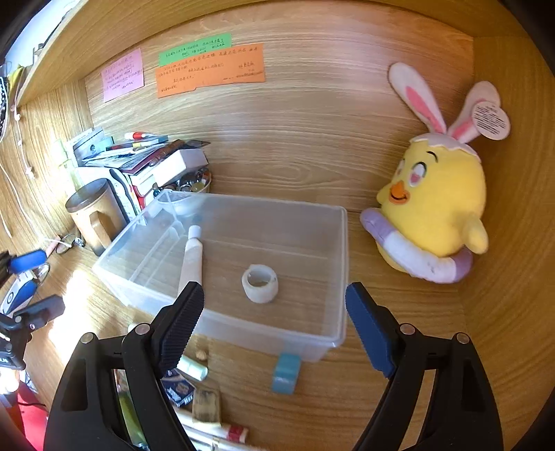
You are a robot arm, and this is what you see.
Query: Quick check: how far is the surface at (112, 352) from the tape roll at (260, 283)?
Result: 18.6 cm
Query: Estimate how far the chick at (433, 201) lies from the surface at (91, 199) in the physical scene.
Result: 42.9 cm
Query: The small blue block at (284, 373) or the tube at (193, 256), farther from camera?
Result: the tube
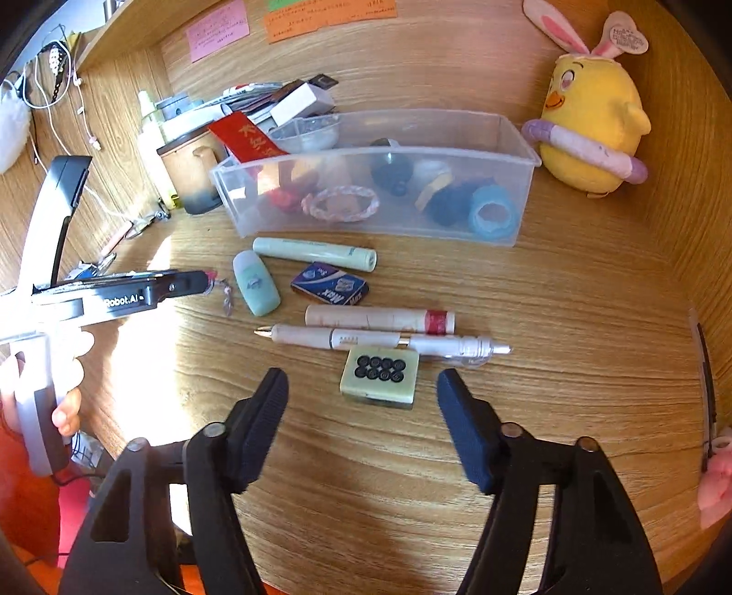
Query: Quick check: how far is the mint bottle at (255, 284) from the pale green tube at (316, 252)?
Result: 4.9 cm
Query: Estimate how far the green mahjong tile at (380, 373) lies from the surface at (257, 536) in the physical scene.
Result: 10.0 cm
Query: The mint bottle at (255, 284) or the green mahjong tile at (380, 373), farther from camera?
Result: the mint bottle
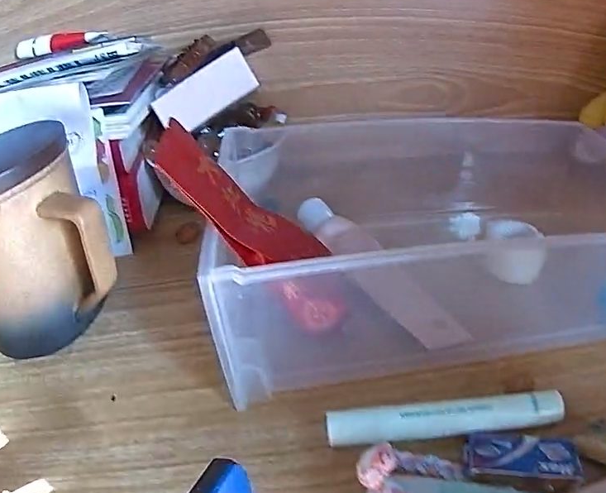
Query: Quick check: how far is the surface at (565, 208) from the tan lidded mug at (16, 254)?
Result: 37.4 cm
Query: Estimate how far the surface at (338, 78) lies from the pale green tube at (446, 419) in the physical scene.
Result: 30.9 cm
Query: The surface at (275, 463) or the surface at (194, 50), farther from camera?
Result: the surface at (194, 50)
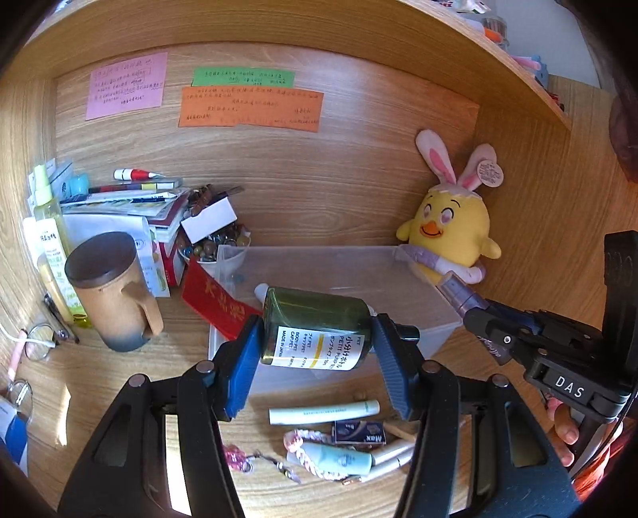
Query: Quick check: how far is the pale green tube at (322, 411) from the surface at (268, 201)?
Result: 30.7 cm
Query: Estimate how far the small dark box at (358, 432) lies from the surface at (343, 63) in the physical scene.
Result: 45.6 cm
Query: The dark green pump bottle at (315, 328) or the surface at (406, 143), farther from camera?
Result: the surface at (406, 143)
